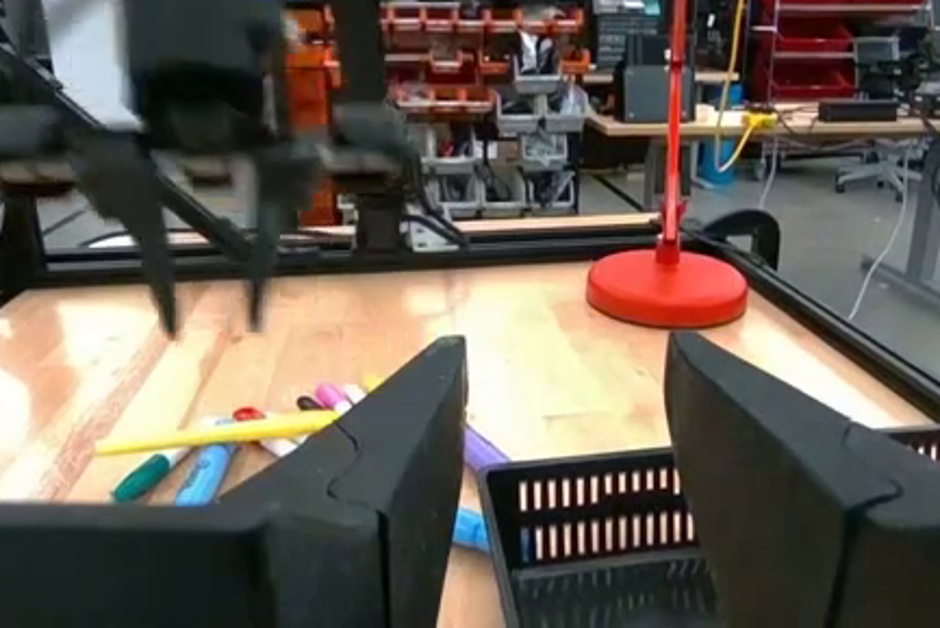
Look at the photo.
Operator: What 3D move, in the hand's own frame, puts the fingertips on the blue marker @ (207, 466)?
Robot: 6.9 in to the left, 8.2 in down, 9.2 in forward
